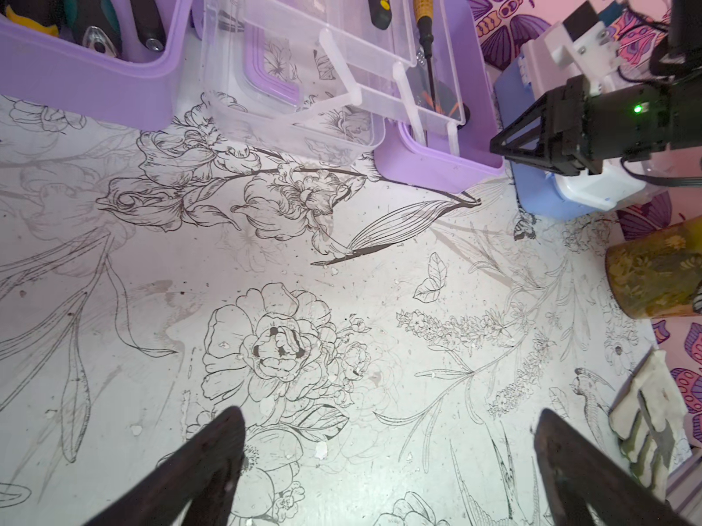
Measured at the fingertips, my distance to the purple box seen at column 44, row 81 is 0.293 metres.
